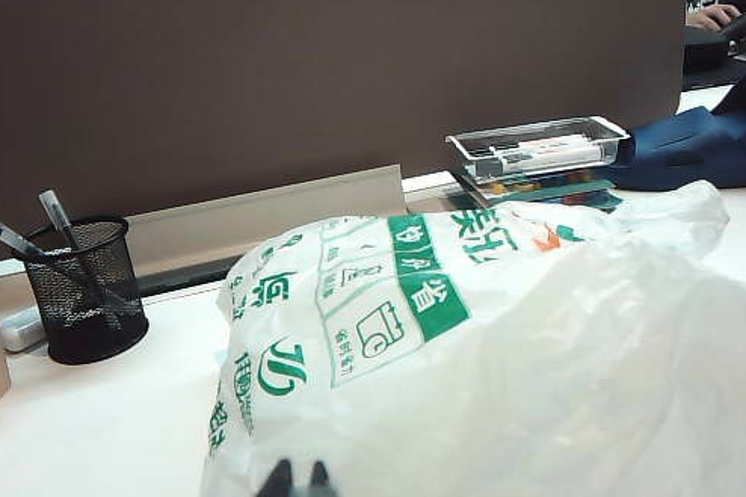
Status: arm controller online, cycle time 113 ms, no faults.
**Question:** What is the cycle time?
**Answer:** The cycle time is 113 ms.

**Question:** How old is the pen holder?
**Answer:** The photo can't show how old the pen holder is.

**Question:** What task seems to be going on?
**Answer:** The gripper seems to be reaching toward a white plastic bag on the desk, perhaps to handle it.

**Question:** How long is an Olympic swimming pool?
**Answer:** 50 metres

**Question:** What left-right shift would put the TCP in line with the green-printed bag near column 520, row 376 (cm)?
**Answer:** right 6.9

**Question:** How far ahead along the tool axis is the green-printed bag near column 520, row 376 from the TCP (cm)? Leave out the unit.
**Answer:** 14.2

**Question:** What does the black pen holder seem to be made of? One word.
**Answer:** Metal

